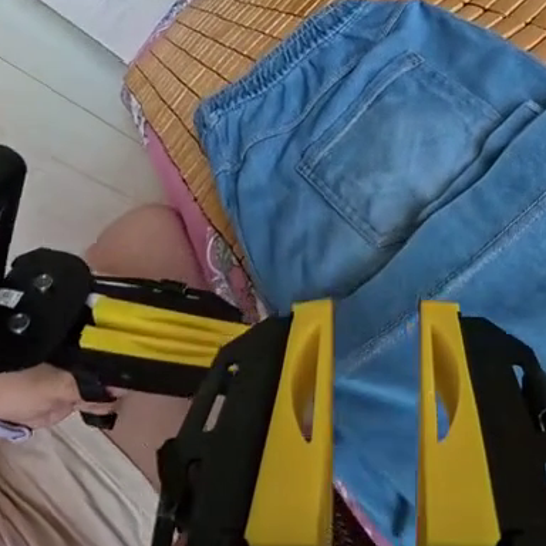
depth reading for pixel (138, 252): 437 millimeters
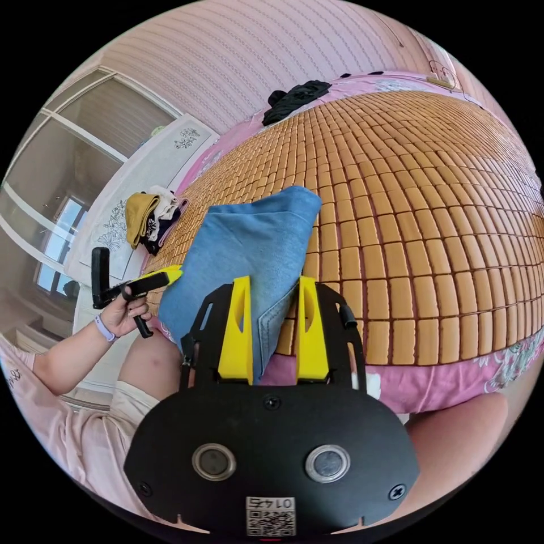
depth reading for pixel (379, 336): 118 millimeters
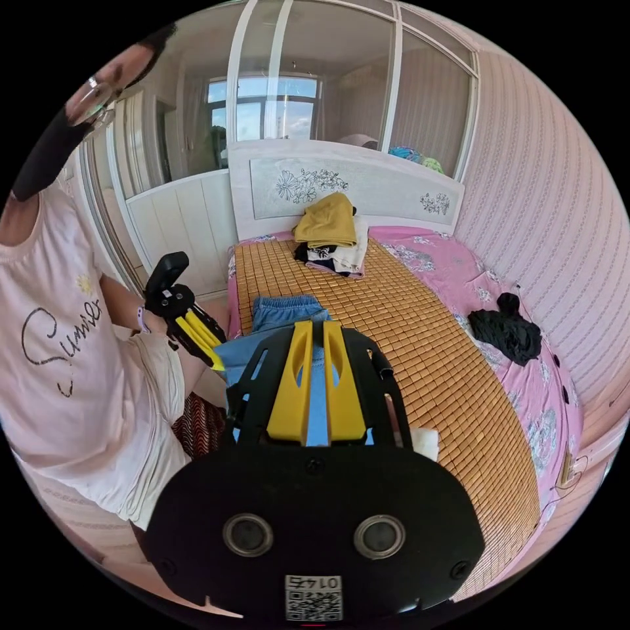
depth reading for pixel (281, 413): 64 millimeters
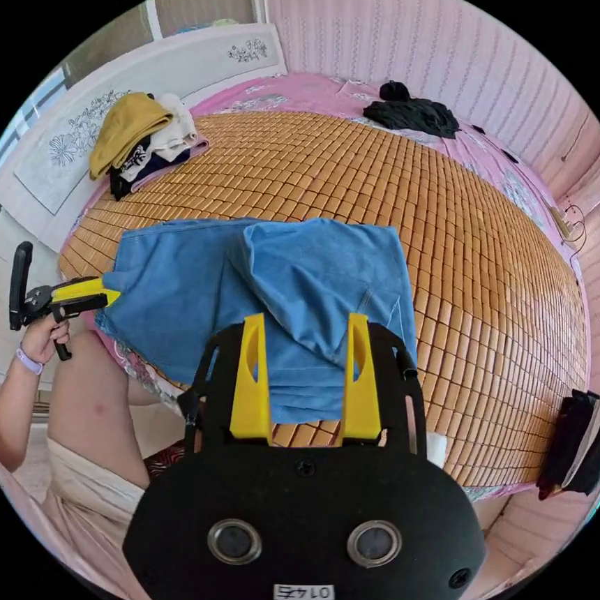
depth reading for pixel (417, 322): 253 millimeters
